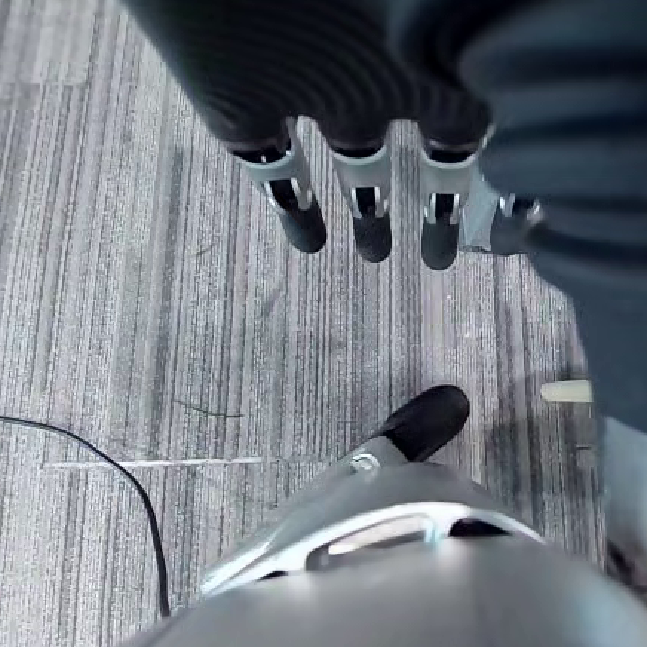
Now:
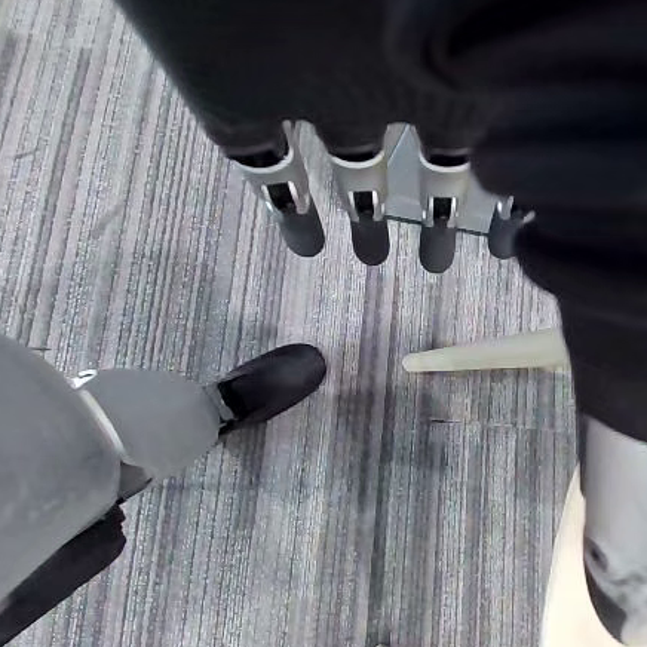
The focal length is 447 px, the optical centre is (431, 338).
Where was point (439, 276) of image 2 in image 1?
[566, 303]
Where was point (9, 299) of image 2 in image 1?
[208, 376]
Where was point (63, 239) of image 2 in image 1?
[242, 319]
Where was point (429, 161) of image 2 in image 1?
on the gripper
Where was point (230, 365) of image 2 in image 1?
[386, 412]
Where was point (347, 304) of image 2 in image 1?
[481, 341]
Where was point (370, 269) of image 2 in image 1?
[497, 304]
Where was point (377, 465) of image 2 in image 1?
[529, 496]
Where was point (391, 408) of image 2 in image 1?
[534, 438]
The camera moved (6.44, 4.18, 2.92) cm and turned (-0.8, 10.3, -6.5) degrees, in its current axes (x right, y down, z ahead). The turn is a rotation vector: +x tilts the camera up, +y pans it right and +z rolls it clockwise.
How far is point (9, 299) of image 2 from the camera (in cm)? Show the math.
Match in image 1: (208, 376)
Lens distortion: small
Corrected for the turn = (208, 376) rotated by (0.8, -10.3, 6.5) degrees = (94, 340)
Disparity in x = 94 - 9 = 85 px
Pixels from centre = 94 - 431 = -337 px
Depth = (focal length · move right - pixels from centre · move ahead) / disparity = (447 · 6.44 - (-337) · 2.92) / 85 = (2878.68 - (-984.04)) / 85 = 3862.72 / 85 = 45.4 cm
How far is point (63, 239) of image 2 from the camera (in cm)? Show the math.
Match in image 1: (242, 319)
Lens distortion: small
Corrected for the turn = (242, 319) rotated by (0.8, -10.3, 6.5) degrees = (142, 282)
Disparity in x = 142 - 63 = 79 px
Pixels from centre = 142 - 431 = -289 px
Depth = (focal length · move right - pixels from centre · move ahead) / disparity = (447 · 6.44 - (-289) · 2.92) / 79 = (2878.68 - (-843.88)) / 79 = 3722.56 / 79 = 47.1 cm
